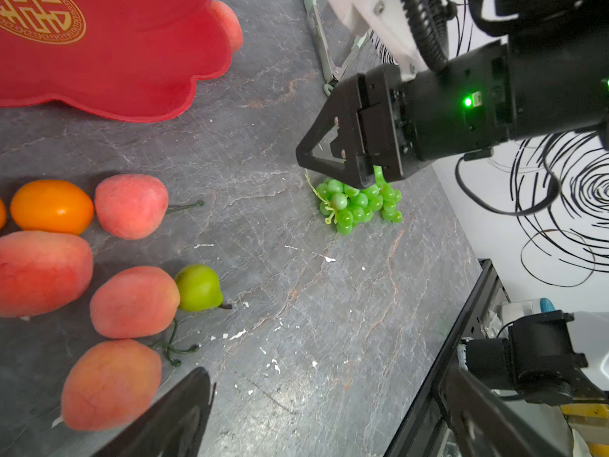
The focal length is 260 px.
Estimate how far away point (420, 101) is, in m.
0.164
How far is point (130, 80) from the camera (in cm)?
21.3
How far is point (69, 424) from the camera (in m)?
0.122
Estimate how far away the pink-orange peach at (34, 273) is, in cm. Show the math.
Real size ≈ 3.9 cm
Opposite edges: (32, 231), (37, 314)
Size in pixels = √((37 - 32)² + (314 - 231)²) = 83 px
Distance = focal length · real size / size in pixels = 260 · 3.9 / 83 = 12.2 cm
